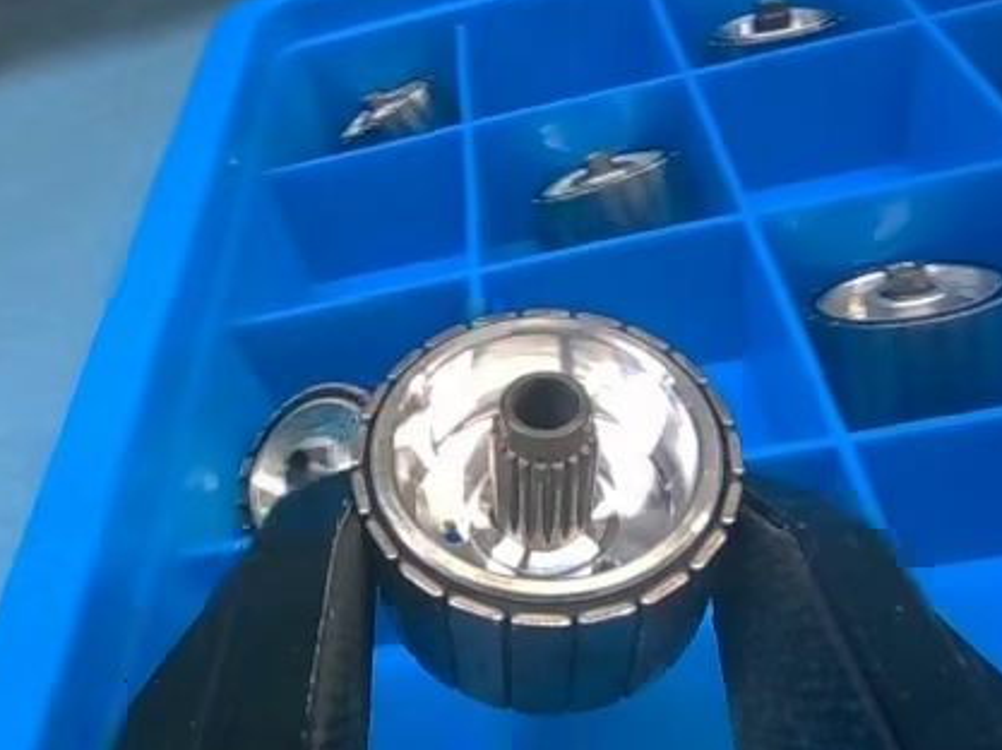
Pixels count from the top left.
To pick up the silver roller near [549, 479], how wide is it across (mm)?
36
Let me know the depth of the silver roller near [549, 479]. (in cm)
8.7
